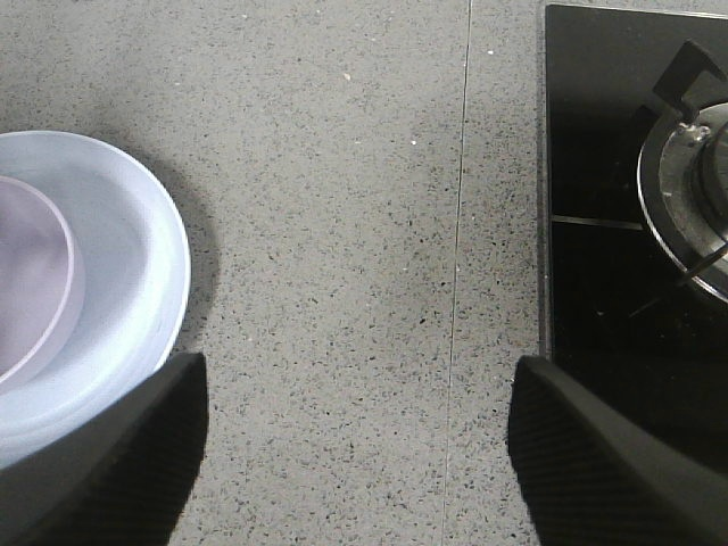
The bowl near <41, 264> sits 30.9 cm from the gripper's fingertips.
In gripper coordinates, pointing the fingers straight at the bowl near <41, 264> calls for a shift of 19.9 cm left and 6.0 cm down.
